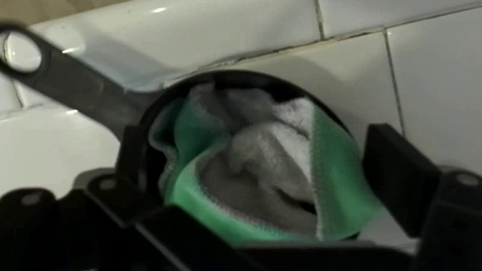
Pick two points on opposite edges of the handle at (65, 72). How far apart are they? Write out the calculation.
True size ≈ 2.2 cm
Edges: (52, 98), (73, 57)
Size in the image = √((73 − 52)² + (98 − 57)²) = 46 px
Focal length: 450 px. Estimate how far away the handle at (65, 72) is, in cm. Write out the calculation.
Depth = focal length × true size / size in the image = 450 × 2.2 / 46 = 21.5 cm
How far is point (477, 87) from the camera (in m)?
0.219
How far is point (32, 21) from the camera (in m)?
1.196
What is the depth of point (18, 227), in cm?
10.0
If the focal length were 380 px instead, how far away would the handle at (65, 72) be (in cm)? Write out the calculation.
Depth = focal length × true size / size in the image = 380 × 2.2 / 46 = 18.2 cm
